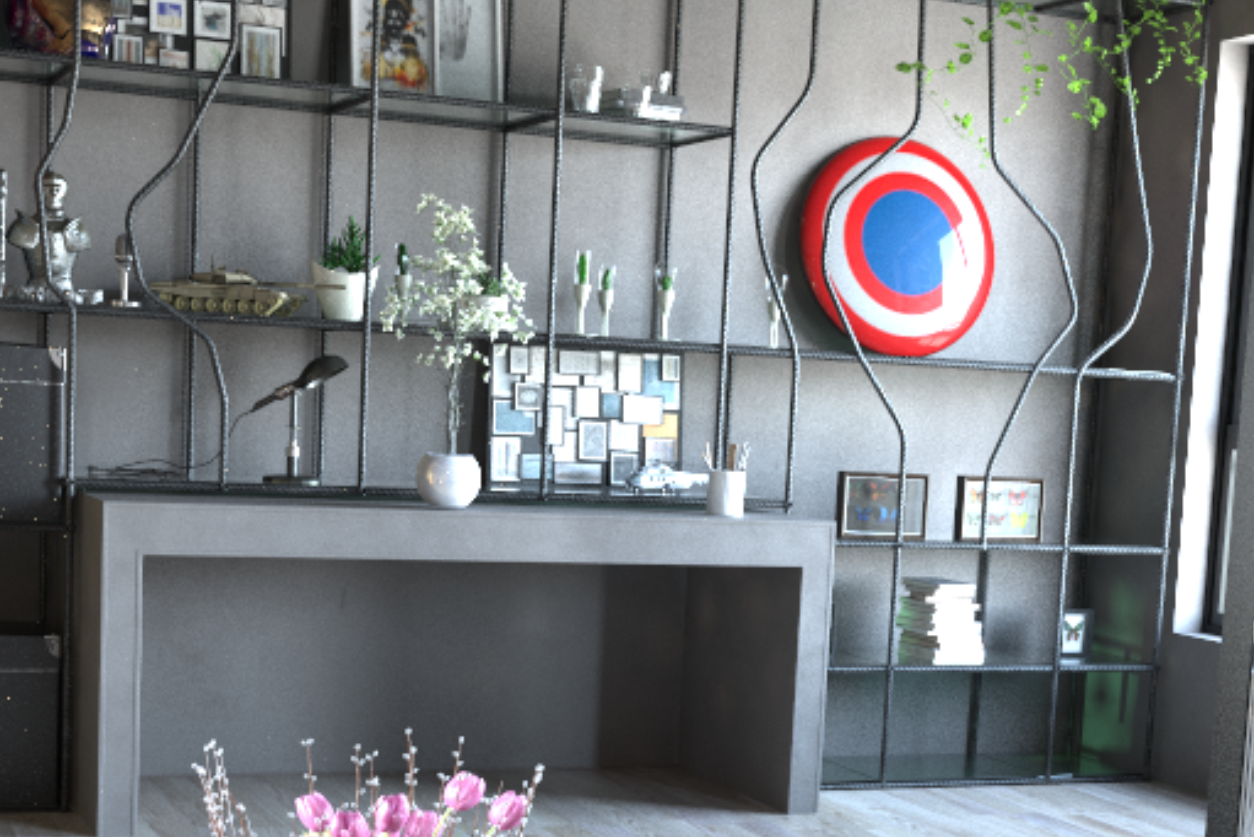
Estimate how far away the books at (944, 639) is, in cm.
727.7
